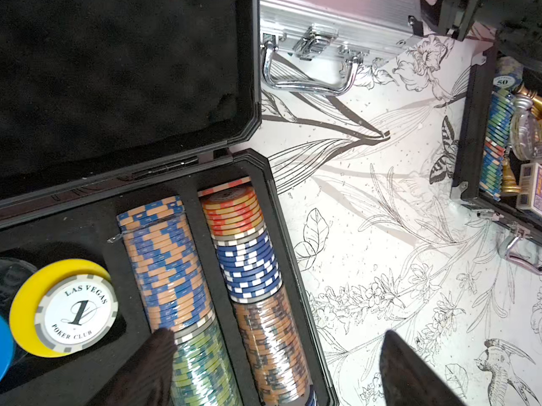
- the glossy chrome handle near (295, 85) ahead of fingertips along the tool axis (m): 0.23
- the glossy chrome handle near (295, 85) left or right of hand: right
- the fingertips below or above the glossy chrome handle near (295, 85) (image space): below
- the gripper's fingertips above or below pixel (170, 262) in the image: below
